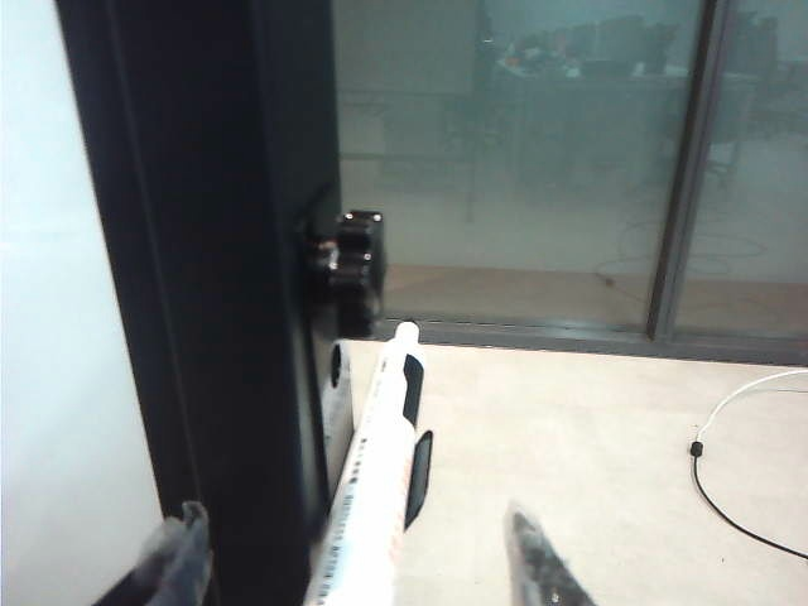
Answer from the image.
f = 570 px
Of the black clamp-like fitting @ (346, 268) and the pen @ (373, 486), the one closer to the gripper's fingertips is the pen.
